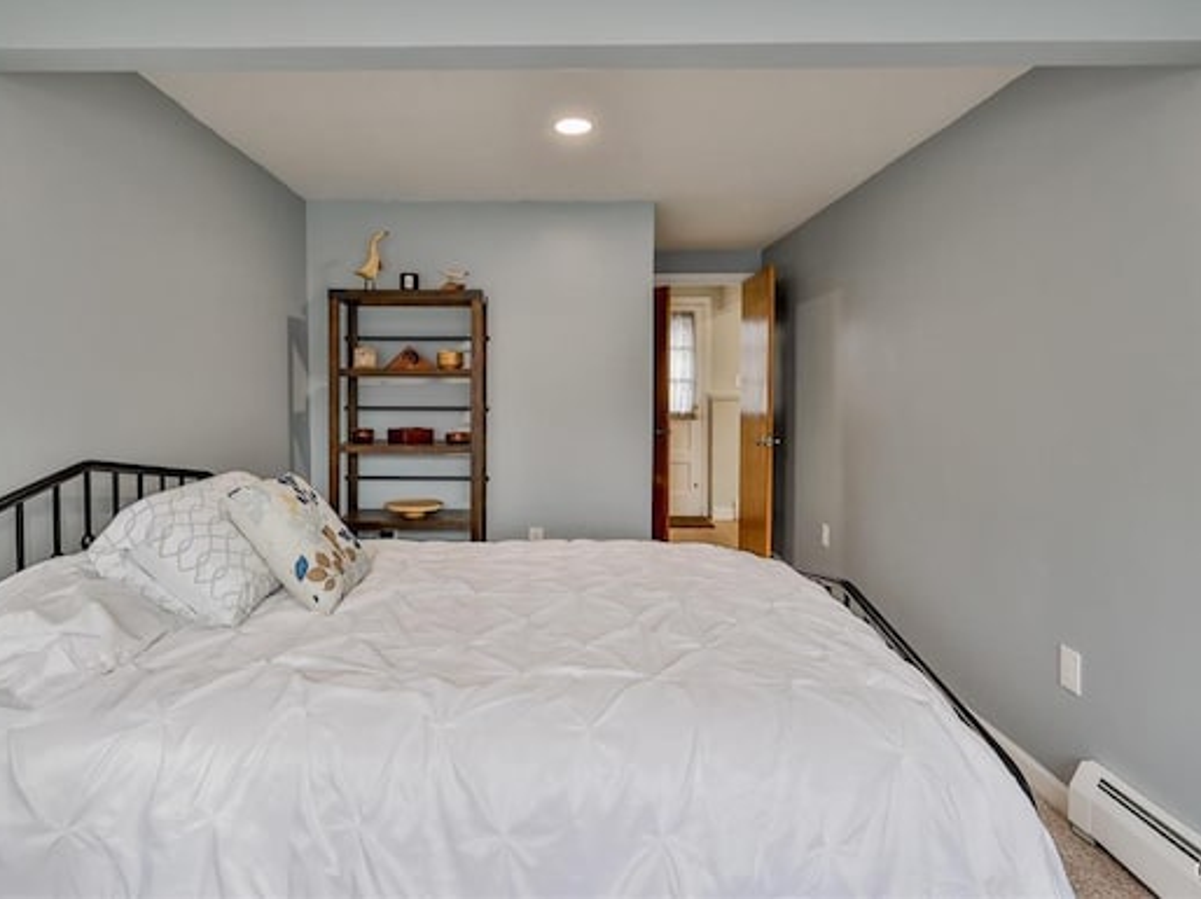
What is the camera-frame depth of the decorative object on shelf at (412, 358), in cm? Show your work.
Opposite edges: (386, 364), (433, 365)
Real span parallel to the image plane ≈ 25.1 cm
Span in the image = √((433 − 386)² + (365 − 364)²) = 47 px
Focal length ≈ 710 px
Distance from the camera = focal length × real span ÷ span in the image = 710 × 25.1 ÷ 47 = 379.2 cm
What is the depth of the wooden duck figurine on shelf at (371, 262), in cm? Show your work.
Opposite edges: (386, 230), (364, 287)
Real span parallel to the image plane ≈ 32.0 cm
Span in the image = √((386 − 364)² + (287 − 230)²) = 61 px
Distance from the camera = focal length × real span ÷ span in the image = 710 × 32.0 ÷ 61 = 372.5 cm
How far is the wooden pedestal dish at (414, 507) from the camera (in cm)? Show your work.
Opposite edges: (385, 508), (443, 507)
Real span parallel to the image plane ≈ 31.1 cm
Span in the image = √((443 − 385)² + (508 − 507)²) = 58 px
Distance from the camera = focal length × real span ÷ span in the image = 710 × 31.1 ÷ 58 = 380.7 cm
